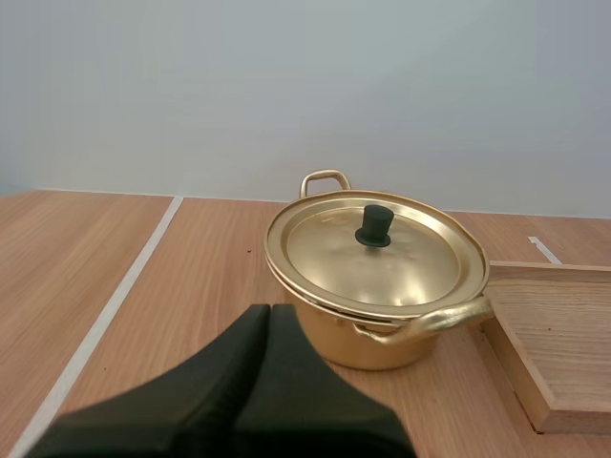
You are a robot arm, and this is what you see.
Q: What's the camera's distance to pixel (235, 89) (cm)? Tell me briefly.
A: 42.1 centimetres or so.
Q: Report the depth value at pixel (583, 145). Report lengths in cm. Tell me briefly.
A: 46.0 centimetres.
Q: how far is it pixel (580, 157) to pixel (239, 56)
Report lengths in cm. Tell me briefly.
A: I get 43.9 centimetres.
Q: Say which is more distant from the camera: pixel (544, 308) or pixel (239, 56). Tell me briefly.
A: Probably pixel (239, 56).
